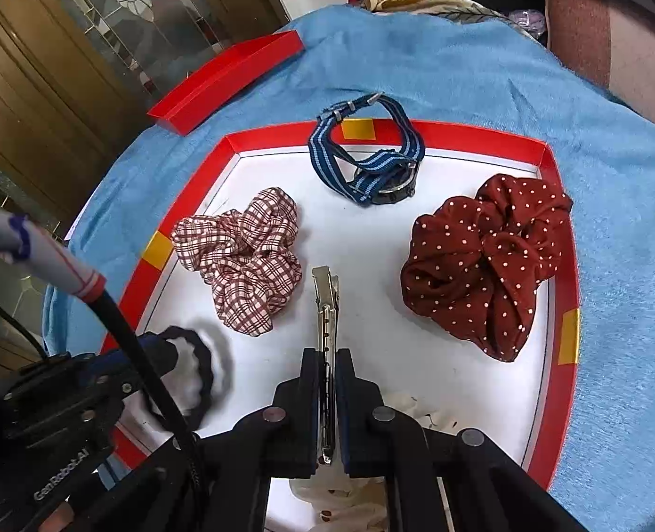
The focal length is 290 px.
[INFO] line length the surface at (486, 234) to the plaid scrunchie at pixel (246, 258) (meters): 0.116
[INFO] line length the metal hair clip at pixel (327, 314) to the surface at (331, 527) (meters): 0.096
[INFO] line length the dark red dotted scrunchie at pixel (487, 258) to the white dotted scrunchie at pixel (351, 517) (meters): 0.121
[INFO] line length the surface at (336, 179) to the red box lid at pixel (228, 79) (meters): 0.301
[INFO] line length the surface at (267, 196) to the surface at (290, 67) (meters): 0.329
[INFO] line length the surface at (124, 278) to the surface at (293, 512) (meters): 0.246
